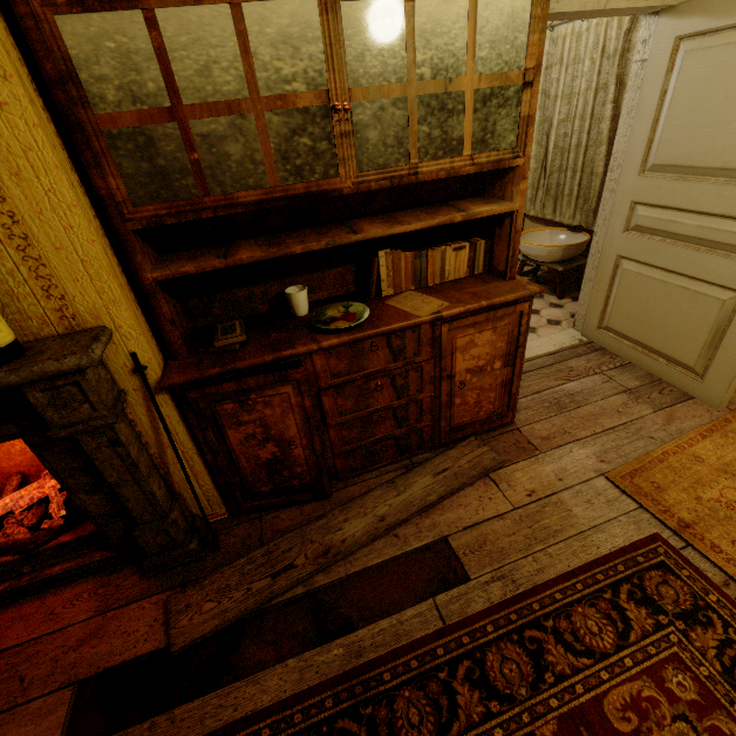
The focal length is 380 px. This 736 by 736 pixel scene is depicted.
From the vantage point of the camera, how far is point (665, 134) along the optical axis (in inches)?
89.2

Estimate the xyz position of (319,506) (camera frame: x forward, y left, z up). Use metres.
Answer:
(2.10, 0.27, -0.78)

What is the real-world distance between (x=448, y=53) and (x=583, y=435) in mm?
2136

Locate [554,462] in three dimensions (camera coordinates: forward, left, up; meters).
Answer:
(2.20, -1.09, -0.55)

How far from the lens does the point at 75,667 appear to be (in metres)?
1.56

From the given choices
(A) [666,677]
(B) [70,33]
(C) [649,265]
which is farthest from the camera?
(C) [649,265]

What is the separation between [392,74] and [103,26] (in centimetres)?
93

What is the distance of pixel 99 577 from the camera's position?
1881 millimetres

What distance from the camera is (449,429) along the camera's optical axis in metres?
2.33

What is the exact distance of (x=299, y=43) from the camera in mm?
1242

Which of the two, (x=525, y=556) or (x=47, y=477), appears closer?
(x=525, y=556)

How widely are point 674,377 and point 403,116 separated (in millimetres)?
2493

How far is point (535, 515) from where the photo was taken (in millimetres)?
1936

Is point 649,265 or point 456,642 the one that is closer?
point 456,642

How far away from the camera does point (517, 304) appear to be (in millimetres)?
1981

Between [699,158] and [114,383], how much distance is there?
3223mm

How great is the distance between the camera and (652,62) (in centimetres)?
223

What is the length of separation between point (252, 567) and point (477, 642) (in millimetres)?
1047

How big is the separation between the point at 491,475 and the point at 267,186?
1861 mm

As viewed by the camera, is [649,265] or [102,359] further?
[649,265]

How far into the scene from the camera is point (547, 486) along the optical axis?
6.79ft

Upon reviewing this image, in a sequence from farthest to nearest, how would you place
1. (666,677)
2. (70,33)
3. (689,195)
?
(689,195) → (666,677) → (70,33)

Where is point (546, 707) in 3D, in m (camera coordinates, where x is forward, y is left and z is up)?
(1.31, -0.62, -1.19)
